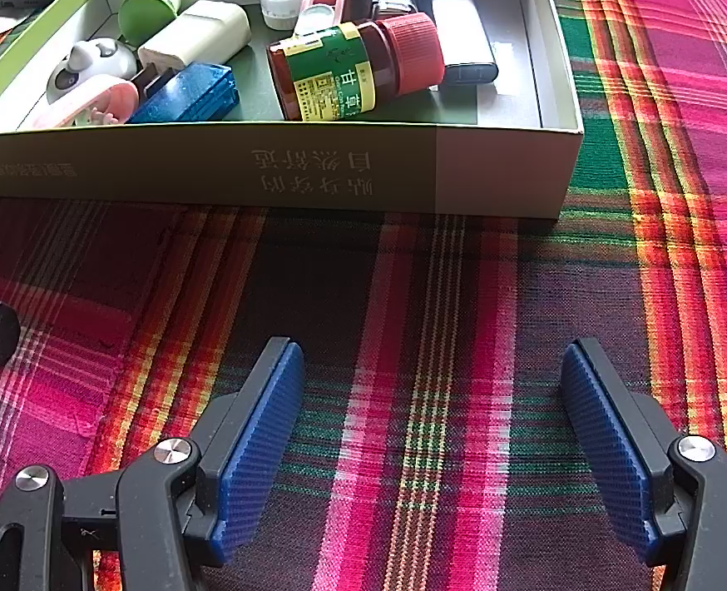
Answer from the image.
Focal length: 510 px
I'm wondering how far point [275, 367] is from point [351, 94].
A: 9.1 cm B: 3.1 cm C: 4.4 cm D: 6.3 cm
A: 9.1 cm
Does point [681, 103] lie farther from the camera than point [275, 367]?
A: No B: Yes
B: Yes
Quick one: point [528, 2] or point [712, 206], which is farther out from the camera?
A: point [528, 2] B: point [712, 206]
A: point [528, 2]
